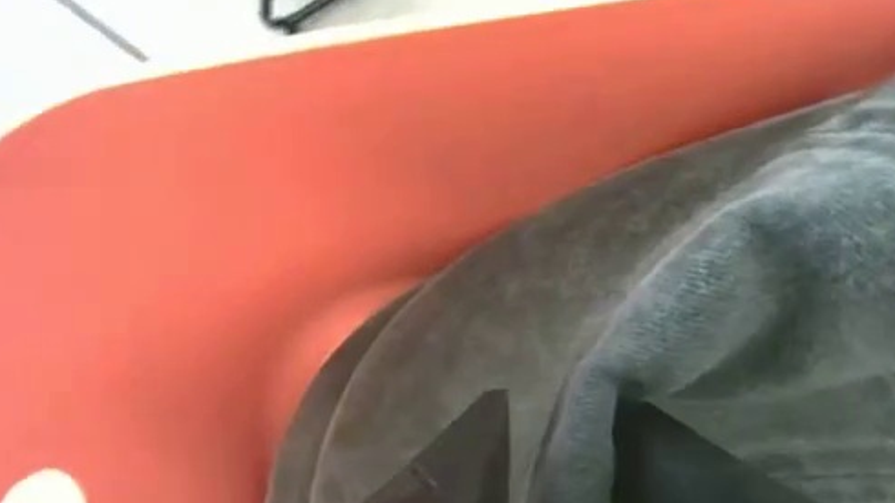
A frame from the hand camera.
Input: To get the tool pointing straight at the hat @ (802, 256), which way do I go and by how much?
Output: Right: 1.5 inches and up: 1.2 inches
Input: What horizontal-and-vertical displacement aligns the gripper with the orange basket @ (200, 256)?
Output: Left: 3.2 inches and up: 0.8 inches
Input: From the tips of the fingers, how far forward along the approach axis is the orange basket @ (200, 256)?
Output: 1.4 inches
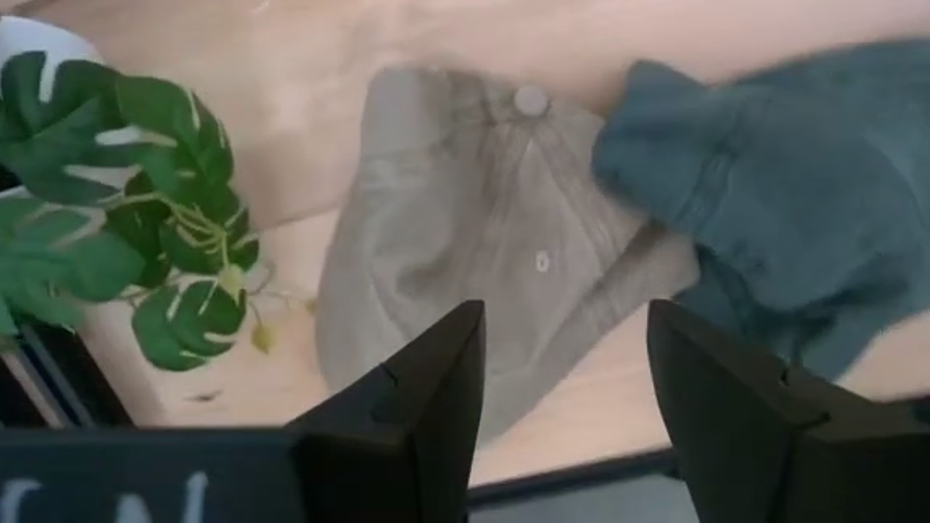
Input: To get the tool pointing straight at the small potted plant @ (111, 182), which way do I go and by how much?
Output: Left: 6.7 inches and up: 0.2 inches
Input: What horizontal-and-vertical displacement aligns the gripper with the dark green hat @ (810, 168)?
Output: Right: 4.3 inches and up: 0.3 inches
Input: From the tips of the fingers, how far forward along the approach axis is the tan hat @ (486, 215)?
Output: 5.5 inches
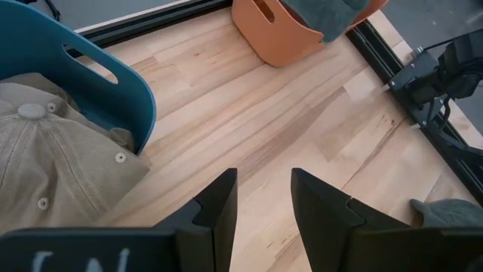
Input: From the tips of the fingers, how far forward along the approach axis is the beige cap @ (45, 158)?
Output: 2.8 inches
